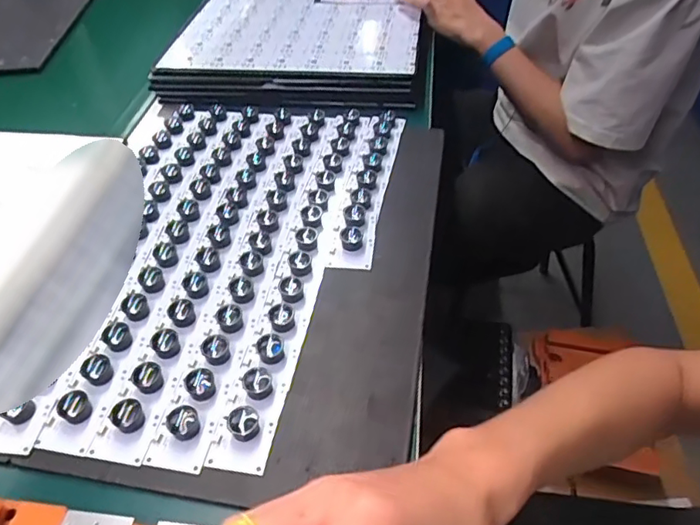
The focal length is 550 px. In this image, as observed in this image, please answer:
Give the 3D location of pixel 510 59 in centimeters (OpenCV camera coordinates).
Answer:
(23.5, -29.8, 80.8)

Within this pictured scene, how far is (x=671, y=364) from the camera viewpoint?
0.399 meters

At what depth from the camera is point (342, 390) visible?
0.436 metres

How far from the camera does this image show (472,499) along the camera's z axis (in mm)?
263

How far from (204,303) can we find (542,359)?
737 mm

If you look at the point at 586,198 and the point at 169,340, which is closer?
the point at 169,340

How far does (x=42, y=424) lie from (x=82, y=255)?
0.182 m

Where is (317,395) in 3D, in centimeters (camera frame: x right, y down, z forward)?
(-2.6, 10.5, 43.1)

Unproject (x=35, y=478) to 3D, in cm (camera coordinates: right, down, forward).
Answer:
(-22.6, 15.5, 39.0)

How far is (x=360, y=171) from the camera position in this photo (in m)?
0.613

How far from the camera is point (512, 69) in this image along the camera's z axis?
81.5 cm

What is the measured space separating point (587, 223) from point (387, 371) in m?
0.610

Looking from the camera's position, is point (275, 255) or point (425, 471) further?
point (275, 255)

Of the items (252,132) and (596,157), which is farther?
(596,157)

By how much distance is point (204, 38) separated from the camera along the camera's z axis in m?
0.799

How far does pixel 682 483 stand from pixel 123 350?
900 mm

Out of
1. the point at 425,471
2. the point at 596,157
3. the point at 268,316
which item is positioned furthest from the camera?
the point at 596,157

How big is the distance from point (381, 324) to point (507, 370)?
605mm

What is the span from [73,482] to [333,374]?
0.203 metres

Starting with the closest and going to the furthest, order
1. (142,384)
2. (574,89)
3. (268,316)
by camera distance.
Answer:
1. (142,384)
2. (268,316)
3. (574,89)

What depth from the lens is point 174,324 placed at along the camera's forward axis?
472mm

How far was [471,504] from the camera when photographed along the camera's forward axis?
260 millimetres

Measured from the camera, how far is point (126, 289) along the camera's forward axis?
1.666 ft
